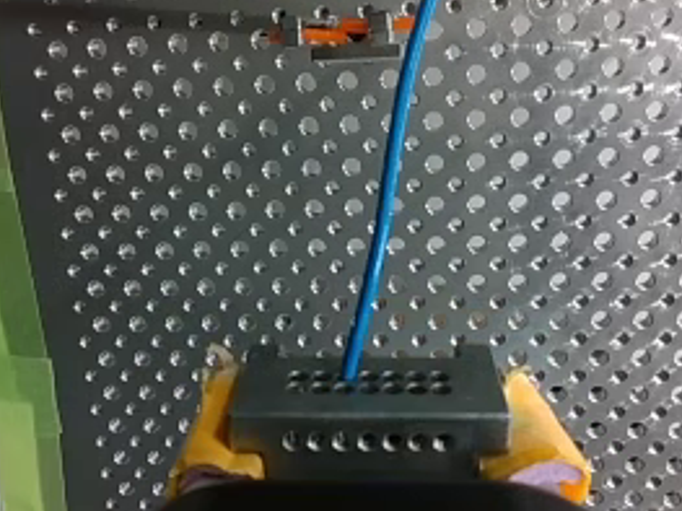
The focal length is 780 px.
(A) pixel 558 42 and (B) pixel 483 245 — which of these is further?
(B) pixel 483 245

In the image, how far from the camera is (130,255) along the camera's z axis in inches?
16.03

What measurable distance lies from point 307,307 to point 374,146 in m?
0.089

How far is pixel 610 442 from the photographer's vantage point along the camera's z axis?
1.324 feet

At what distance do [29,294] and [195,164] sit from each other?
11.9 cm

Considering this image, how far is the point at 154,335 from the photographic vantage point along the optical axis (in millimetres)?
418

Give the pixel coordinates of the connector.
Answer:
(369, 411)

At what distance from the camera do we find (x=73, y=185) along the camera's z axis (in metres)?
0.402

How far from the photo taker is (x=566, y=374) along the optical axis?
1.291ft

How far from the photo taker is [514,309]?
389 millimetres

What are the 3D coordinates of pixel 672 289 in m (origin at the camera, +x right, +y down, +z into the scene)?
(0.161, 0.016, 0.376)

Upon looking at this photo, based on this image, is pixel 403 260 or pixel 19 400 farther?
pixel 19 400

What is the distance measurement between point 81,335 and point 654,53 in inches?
12.54

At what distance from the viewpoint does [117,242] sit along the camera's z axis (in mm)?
407

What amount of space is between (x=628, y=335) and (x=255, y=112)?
214mm

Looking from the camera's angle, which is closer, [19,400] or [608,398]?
[608,398]

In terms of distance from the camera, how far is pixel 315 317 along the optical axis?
404 millimetres

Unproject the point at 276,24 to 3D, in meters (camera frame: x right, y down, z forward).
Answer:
(-0.030, -0.107, 0.369)
